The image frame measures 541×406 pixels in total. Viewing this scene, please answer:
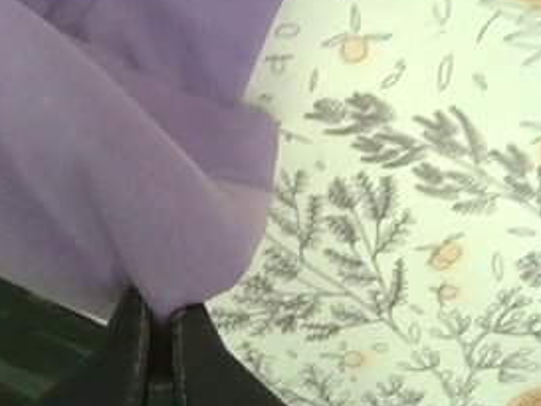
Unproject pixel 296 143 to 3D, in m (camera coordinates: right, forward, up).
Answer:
(0.009, 0.312, 0.023)

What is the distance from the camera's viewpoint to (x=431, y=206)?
0.33 meters

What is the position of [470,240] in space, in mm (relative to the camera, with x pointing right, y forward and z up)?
(81, 334, -16)

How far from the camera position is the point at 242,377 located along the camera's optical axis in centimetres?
9.7

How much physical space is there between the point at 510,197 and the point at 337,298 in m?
0.08

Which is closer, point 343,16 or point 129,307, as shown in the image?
point 129,307

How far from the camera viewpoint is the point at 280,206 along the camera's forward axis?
1.070ft

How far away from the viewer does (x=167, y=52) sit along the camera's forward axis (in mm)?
283

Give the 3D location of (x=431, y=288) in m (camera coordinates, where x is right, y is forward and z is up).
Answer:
(0.068, 0.346, -0.037)

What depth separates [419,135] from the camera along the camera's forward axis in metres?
0.31

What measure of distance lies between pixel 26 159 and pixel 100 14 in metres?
0.15

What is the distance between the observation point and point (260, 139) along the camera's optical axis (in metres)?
0.30

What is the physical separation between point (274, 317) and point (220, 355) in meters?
0.25

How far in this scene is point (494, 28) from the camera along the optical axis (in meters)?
0.29

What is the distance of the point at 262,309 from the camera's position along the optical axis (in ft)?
1.16

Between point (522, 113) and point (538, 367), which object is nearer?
point (522, 113)

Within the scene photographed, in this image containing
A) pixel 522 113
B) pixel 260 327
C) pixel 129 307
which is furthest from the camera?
pixel 260 327

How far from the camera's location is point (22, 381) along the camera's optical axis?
37.5 centimetres

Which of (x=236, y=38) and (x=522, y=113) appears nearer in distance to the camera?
(x=236, y=38)

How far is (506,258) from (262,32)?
142 mm

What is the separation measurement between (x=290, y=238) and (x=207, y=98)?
75 mm

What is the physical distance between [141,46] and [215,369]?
0.664ft

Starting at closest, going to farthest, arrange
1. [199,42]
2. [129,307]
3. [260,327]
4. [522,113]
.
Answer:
[129,307] < [199,42] < [522,113] < [260,327]
